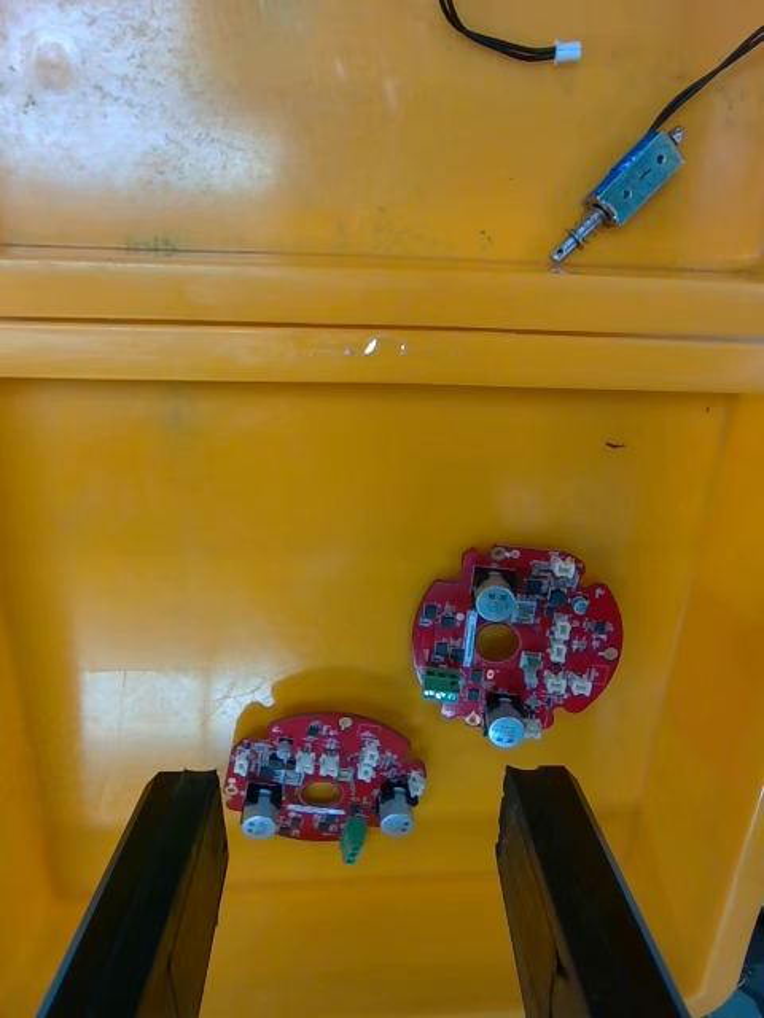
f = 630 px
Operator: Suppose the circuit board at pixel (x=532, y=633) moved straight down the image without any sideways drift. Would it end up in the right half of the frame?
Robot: yes
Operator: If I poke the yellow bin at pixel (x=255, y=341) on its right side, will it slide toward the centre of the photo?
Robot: no
